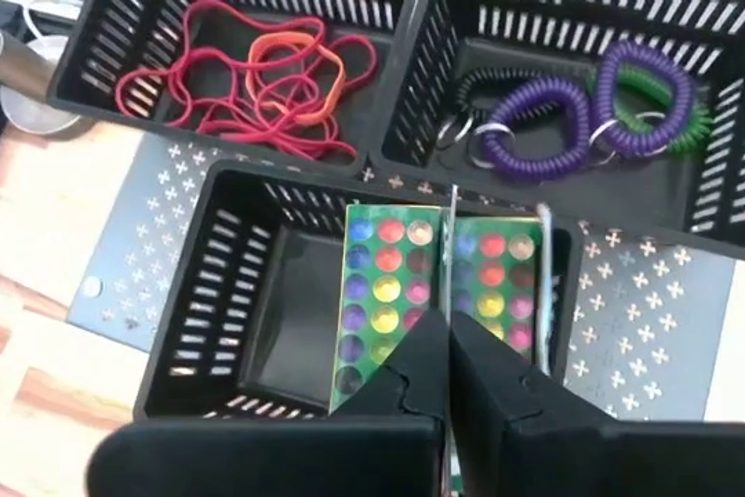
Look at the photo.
In the wrist view, how should the gripper be shifted to sit in line with the green coil? 10.0 cm right; 5.8 cm up.
Would moving the gripper 7 cm in its pointing direction leave it still before the green coil? Yes.
